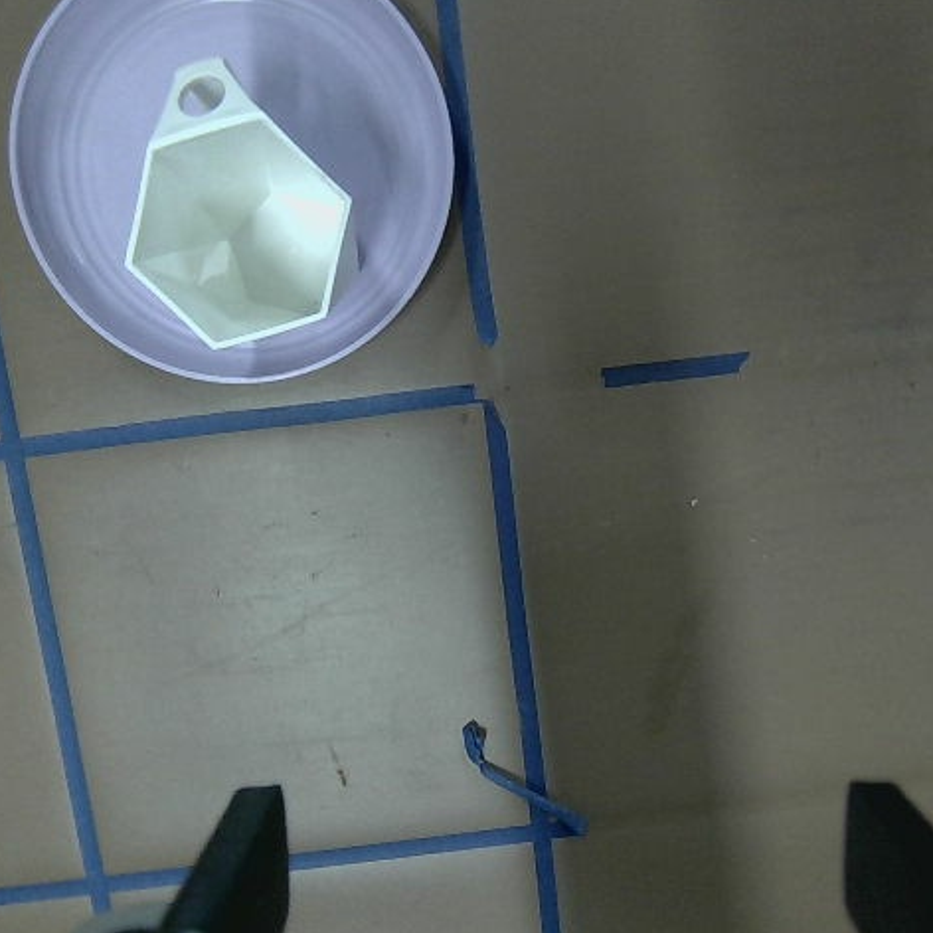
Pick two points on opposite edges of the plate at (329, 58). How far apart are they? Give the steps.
Real size ≈ 18.9 cm
Edges: (12, 185), (451, 185)
Apparent size = 451 − 12 = 439 px
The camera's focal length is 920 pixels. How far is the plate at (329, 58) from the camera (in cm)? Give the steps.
Depth = focal length × real size ÷ apparent size = 920 × 18.9 ÷ 439 = 39.6 cm
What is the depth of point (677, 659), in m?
0.463
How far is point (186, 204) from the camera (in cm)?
38.8
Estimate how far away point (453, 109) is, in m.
0.419
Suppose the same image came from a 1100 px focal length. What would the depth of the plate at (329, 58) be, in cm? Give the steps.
Depth = focal length × real size ÷ apparent size = 1100 × 18.9 ÷ 439 = 47.4 cm
